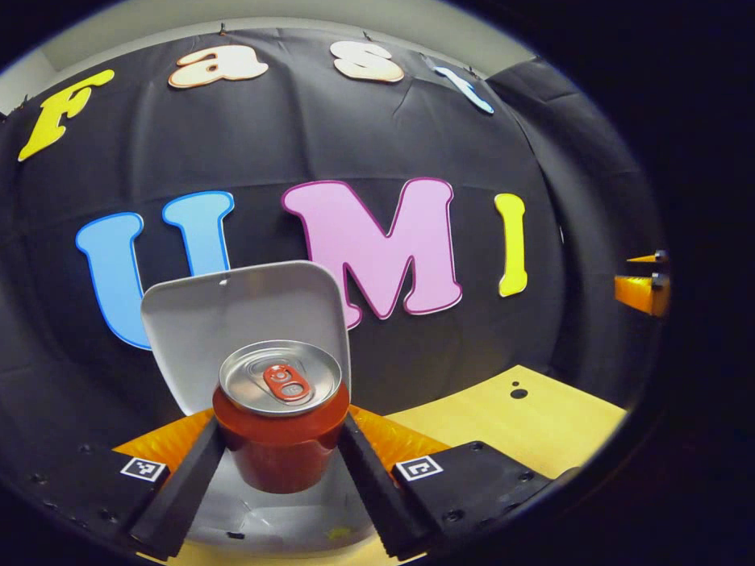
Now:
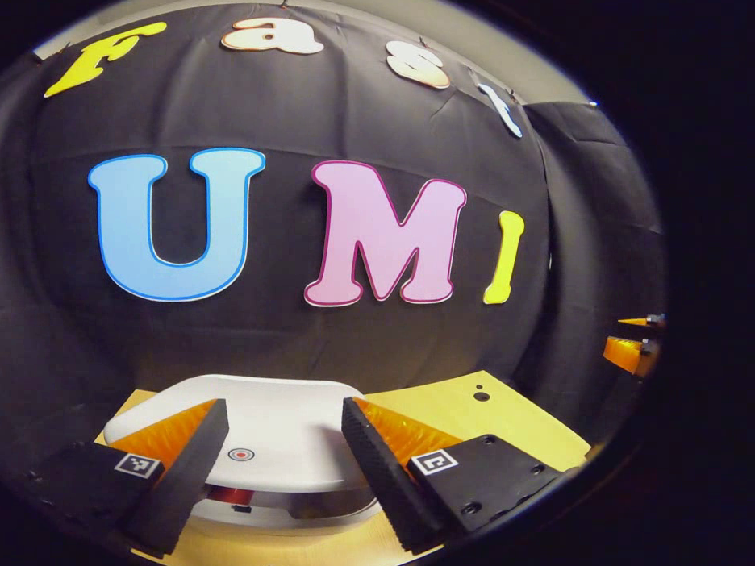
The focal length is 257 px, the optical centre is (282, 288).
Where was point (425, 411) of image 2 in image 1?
[456, 419]
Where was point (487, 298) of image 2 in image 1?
[503, 291]
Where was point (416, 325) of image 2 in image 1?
[430, 334]
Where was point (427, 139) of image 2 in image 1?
[394, 139]
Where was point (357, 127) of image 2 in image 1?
[319, 143]
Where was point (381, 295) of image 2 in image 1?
[383, 313]
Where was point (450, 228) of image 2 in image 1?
[443, 227]
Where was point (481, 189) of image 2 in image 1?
[467, 178]
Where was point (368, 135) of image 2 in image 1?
[332, 148]
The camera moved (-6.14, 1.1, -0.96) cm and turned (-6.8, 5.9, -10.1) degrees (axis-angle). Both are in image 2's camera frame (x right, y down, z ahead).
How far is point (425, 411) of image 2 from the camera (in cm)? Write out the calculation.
Same point in image 1: (456, 419)
Lens distortion: too large to triangulate
Depth: about 54.3 cm
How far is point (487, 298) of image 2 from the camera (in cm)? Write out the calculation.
Same point in image 1: (503, 291)
Lens distortion: too large to triangulate
Depth: about 54.2 cm
